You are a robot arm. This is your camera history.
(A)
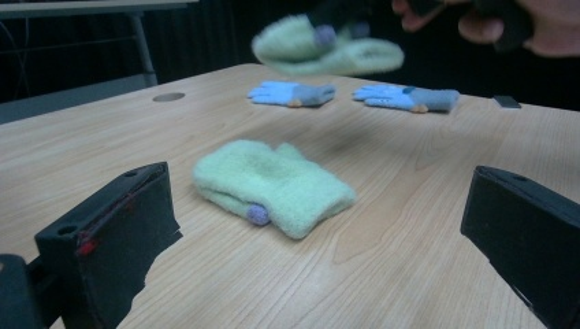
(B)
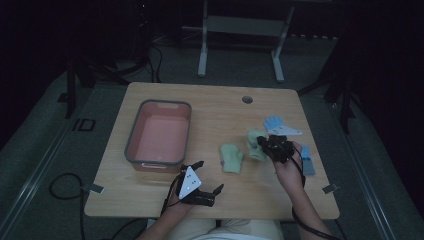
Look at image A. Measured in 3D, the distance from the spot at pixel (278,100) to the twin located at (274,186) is 22.4 cm.
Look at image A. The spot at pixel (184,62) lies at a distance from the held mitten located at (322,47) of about 184.1 cm.
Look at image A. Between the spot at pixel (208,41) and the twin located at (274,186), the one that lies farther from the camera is the spot at pixel (208,41).
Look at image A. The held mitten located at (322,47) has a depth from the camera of 22.5 cm.
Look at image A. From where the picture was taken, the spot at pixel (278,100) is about 40.9 cm away.
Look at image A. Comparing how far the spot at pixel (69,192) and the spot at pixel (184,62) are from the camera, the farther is the spot at pixel (184,62).
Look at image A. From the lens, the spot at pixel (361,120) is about 35.1 cm away.
